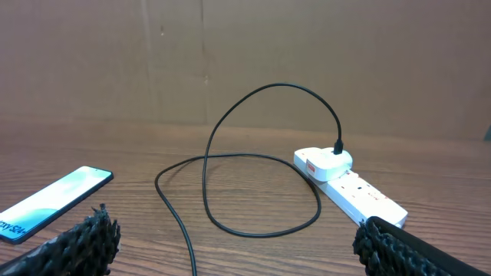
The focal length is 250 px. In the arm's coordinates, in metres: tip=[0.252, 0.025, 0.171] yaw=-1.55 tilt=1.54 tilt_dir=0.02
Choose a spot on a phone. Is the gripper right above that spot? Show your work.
Phone: pixel (26, 218)
Going straight down, the gripper lands: below the picture
Error right in the picture ≈ -0.295 m
Error up in the picture ≈ 0.181 m
Picture right, in the arm's axes = (cos(yaw), sin(yaw)) = (cos(-1.55), sin(-1.55)) = (0.021, -1.000)
Picture up, in the arm's axes = (-sin(yaw), cos(yaw)) = (1.000, 0.021)
Move = error right × picture right + error up × picture up = -0.295 × (0.021, -1.000) + 0.181 × (1.000, 0.021) = (0.175, 0.299) m
New position = tip + move = (0.252, 0.025) + (0.175, 0.299) = (0.427, 0.324) m
Distance to move = √(0.175² + 0.299²) = 0.346 m
Lined up (within 0.02 m)? 0.346 ≥ 0.02, so no
